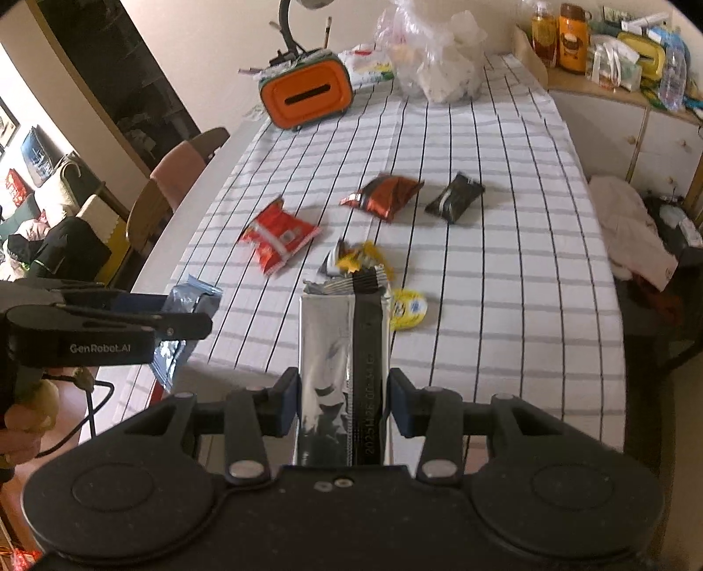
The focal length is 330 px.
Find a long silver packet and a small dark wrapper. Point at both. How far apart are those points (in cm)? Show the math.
Long silver packet: pixel (345, 314), depth ~ 13.9 cm
Small dark wrapper: pixel (462, 191), depth ~ 39.3 cm
Difference in the image plane ~ 21.3 cm
Depth difference = 39.3 - 13.9 = 25.4 cm
Total distance = sqrt(difference in the image plane**2 + depth difference**2) = sqrt(21.3**2 + 25.4**2) = 33.1 cm
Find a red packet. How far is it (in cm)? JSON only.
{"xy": [277, 233], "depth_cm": 45.2}
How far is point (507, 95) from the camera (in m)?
0.54
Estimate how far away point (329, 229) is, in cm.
46.5
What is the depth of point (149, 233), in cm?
73.1
